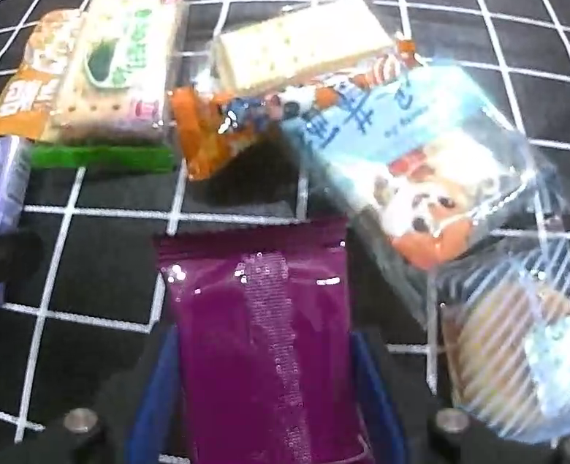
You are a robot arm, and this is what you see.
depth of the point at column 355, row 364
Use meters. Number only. 0.104
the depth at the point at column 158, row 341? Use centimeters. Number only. 9.9
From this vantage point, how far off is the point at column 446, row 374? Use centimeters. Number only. 13.0
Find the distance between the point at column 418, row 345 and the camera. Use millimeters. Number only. 136
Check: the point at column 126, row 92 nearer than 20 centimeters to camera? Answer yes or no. Yes
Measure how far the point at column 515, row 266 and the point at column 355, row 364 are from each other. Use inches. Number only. 2.4
